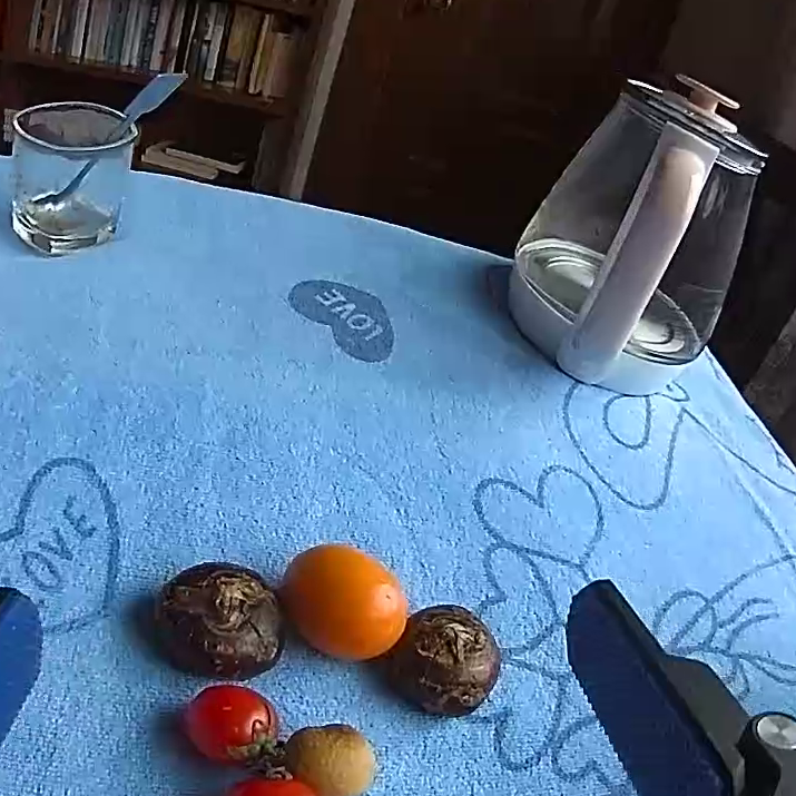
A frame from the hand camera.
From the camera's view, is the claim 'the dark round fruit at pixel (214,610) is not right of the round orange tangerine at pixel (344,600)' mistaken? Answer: no
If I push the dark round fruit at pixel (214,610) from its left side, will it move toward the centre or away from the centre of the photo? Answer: toward the centre
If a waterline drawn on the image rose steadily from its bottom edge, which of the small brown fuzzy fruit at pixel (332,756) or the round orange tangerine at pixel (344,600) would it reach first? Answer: the small brown fuzzy fruit
